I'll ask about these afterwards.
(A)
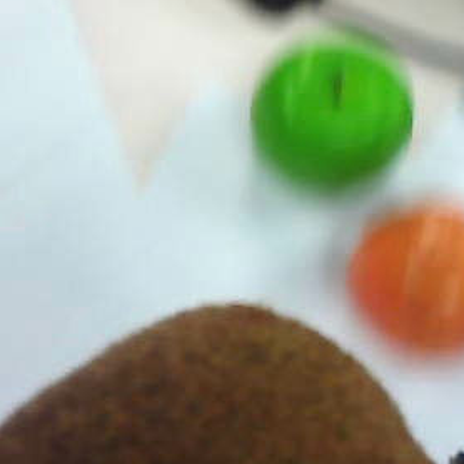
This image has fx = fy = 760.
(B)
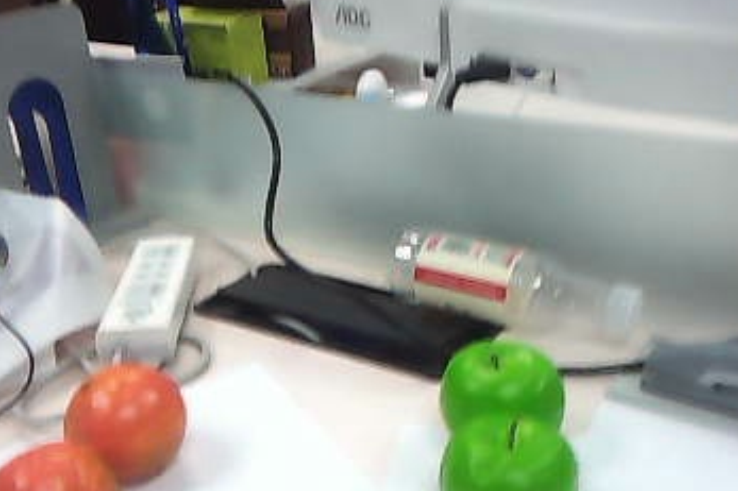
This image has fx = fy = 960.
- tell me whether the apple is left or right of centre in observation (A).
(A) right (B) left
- A
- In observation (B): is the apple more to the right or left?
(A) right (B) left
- A
